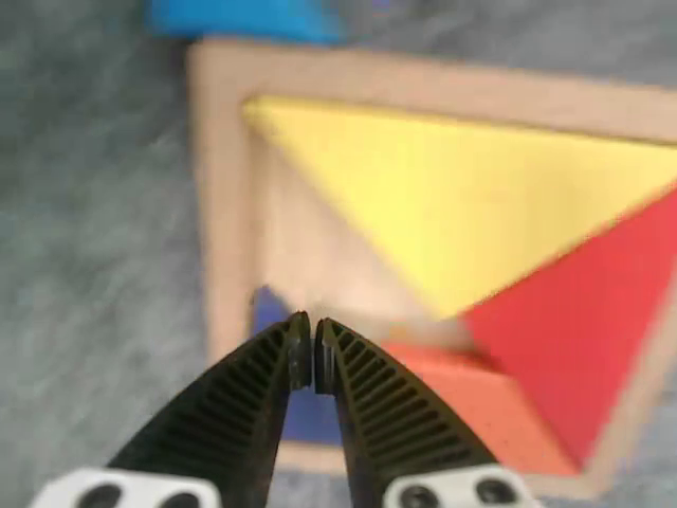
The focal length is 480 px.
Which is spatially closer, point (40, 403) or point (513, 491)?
point (513, 491)

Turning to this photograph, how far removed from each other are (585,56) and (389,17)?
0.045 metres

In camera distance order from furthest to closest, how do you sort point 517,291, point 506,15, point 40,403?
point 40,403
point 517,291
point 506,15

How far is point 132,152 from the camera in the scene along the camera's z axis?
4.44 inches

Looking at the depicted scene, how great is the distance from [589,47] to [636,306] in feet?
0.217

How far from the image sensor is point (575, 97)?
0.104 m

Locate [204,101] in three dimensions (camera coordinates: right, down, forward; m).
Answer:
(-0.033, -0.034, 0.108)

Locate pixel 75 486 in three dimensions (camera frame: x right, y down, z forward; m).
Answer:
(-0.040, 0.034, 0.070)

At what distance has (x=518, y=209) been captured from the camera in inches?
4.50

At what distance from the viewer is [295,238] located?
0.406 feet

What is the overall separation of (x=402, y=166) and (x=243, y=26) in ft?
0.143

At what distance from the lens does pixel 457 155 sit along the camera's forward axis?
0.353 feet

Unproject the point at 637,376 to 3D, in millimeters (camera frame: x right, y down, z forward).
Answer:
(82, 35, 137)

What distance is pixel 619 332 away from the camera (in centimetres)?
12.9

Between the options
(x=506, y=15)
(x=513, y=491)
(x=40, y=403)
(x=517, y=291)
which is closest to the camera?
(x=513, y=491)

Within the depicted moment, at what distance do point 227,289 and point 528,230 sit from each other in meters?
0.079

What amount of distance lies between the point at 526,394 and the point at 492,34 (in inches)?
3.81

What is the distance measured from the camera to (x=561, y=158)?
0.109 m

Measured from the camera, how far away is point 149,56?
104mm

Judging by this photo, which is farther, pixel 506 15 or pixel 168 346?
pixel 168 346

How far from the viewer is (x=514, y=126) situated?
0.107 m

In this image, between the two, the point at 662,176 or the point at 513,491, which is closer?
the point at 513,491

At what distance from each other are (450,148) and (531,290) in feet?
0.147
